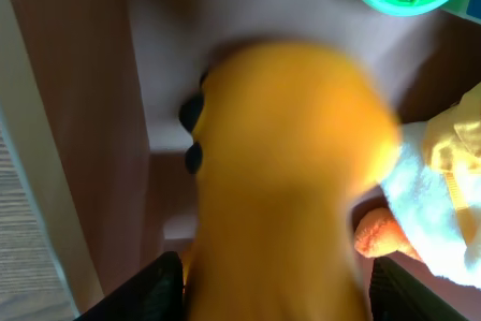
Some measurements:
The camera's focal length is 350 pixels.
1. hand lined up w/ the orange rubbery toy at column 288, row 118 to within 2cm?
No
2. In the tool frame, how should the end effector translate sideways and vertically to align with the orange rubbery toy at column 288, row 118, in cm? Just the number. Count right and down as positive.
[0.4, -3.5]
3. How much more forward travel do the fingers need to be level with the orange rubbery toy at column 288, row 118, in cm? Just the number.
2.2
